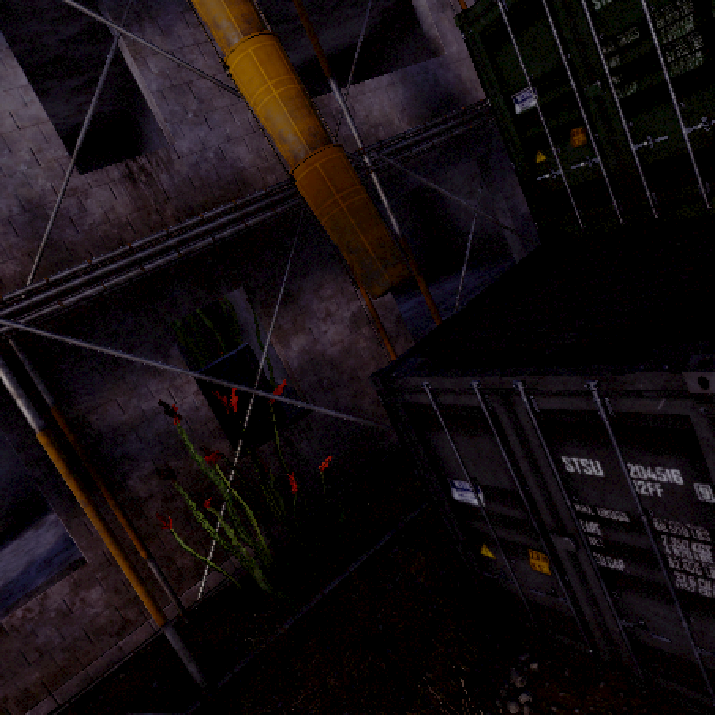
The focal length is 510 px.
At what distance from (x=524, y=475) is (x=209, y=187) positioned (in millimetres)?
5232

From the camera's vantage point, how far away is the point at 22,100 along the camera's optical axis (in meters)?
5.47

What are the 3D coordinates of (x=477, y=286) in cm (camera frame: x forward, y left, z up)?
(1357, -329, 199)

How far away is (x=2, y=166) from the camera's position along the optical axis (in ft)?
17.9

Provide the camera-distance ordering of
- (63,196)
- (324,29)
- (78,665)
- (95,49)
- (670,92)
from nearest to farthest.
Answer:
1. (670,92)
2. (63,196)
3. (78,665)
4. (95,49)
5. (324,29)

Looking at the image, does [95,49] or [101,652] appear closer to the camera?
[101,652]

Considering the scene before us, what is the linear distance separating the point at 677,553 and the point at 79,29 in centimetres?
1006

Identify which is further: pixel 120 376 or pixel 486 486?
pixel 120 376

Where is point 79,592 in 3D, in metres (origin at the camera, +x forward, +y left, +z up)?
(6.15, 3.13, -2.61)

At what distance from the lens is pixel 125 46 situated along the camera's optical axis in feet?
19.3

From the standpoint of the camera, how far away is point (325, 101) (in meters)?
7.10

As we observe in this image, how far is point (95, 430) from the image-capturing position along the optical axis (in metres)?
6.09

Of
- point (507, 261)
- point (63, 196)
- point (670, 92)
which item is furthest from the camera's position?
point (507, 261)

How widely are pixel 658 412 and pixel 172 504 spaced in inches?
225

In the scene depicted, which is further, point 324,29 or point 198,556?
point 324,29

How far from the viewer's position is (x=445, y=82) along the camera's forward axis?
8046 mm

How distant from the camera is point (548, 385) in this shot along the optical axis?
291 cm

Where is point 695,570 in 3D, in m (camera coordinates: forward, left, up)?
(2.93, -1.90, -1.18)

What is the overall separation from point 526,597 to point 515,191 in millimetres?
6946

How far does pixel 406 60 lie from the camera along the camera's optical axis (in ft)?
47.8

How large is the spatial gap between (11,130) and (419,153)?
17.4ft

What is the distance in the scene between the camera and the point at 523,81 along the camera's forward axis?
475cm

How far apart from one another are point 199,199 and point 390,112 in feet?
11.0
